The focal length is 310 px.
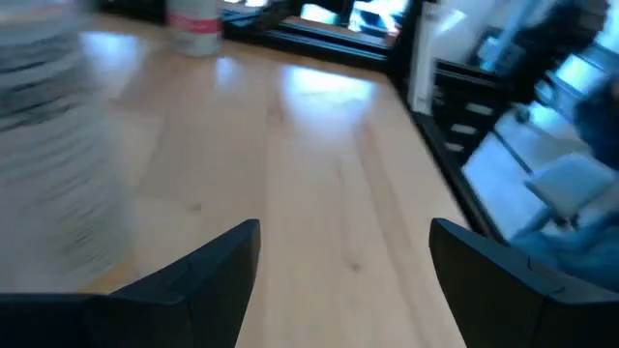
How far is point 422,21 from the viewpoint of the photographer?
0.44 meters

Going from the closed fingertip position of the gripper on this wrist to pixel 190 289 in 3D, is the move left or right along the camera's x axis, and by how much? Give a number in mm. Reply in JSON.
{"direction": "left", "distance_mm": 34}

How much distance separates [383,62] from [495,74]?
9.27 inches

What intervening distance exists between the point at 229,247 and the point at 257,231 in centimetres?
2.1

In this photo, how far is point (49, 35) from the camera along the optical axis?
0.10 meters

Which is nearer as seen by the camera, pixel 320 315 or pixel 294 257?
pixel 320 315

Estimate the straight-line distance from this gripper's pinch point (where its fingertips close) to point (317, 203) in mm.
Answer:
150

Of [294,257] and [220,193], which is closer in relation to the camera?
[294,257]

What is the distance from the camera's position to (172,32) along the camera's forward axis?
37.1 cm

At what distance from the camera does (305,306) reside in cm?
19.4

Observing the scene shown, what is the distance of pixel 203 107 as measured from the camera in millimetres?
315

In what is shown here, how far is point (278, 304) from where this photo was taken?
0.626ft

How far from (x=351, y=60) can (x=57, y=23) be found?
17.02 inches

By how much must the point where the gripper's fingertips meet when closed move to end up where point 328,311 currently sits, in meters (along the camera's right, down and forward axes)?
(0.000, 0.065, 0.086)

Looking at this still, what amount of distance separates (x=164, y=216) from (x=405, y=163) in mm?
240

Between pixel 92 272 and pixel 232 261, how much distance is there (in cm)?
13.4

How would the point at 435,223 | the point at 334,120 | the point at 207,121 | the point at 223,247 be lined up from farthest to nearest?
the point at 334,120 → the point at 207,121 → the point at 435,223 → the point at 223,247

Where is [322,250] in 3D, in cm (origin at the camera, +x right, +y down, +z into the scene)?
(0.7, 5.3, 22.8)

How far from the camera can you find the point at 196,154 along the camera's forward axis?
0.870 feet

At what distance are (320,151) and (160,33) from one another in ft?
0.92

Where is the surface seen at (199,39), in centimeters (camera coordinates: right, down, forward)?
(-13.5, -16.6, 37.4)

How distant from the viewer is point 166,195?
0.23 meters

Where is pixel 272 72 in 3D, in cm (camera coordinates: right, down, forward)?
(-5.3, -13.8, 41.0)

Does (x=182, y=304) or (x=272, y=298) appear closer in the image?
(x=182, y=304)

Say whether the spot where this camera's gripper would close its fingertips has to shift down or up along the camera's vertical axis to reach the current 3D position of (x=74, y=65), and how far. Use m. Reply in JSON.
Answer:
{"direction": "up", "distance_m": 0.060}

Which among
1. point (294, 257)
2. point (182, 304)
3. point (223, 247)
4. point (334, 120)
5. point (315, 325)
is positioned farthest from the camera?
point (334, 120)

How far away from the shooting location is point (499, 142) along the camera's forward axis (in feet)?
7.52
